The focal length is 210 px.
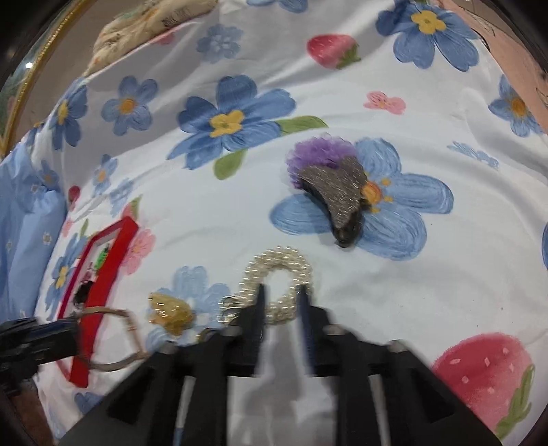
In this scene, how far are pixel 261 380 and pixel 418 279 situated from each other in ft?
0.424

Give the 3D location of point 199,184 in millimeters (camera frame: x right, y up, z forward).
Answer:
(-117, 75, 290)

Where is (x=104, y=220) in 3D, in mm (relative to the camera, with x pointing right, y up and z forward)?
(-440, 37, 400)

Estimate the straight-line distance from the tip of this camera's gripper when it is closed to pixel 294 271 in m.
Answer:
0.034

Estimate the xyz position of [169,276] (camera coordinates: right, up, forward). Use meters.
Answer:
(-0.119, -0.045, 0.205)

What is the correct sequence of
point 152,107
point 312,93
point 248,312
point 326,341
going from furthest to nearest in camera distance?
point 152,107 > point 312,93 > point 248,312 > point 326,341

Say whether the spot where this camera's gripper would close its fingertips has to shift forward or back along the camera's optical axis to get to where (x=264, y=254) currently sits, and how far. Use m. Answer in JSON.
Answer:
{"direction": "forward", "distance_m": 0.048}

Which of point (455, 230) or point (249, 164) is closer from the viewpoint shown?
point (455, 230)

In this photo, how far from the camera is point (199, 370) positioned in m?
0.058

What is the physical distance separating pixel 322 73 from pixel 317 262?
406 millimetres

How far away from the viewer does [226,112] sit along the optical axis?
0.391 metres

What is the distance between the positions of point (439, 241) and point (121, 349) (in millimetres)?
329

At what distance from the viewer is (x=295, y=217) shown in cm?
19.6

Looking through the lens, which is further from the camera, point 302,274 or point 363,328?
point 302,274

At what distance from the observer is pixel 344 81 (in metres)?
0.329

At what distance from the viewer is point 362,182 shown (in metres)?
0.156

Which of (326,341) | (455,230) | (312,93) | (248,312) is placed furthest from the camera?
(312,93)

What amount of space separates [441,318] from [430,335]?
0.015 meters

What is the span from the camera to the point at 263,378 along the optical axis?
118 mm

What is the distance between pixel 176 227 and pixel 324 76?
1.321 feet

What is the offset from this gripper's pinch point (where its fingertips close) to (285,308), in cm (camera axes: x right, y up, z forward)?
(0.4, -1.6, 1.5)

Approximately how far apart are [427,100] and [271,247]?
1.283 ft

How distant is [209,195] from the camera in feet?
0.876

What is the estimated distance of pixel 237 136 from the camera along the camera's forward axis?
1.128 ft

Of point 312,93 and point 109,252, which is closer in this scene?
point 109,252

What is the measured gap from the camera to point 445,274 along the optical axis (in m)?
0.117

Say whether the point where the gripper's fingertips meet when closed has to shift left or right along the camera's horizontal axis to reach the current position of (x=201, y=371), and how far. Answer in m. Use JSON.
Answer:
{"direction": "left", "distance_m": 0.027}
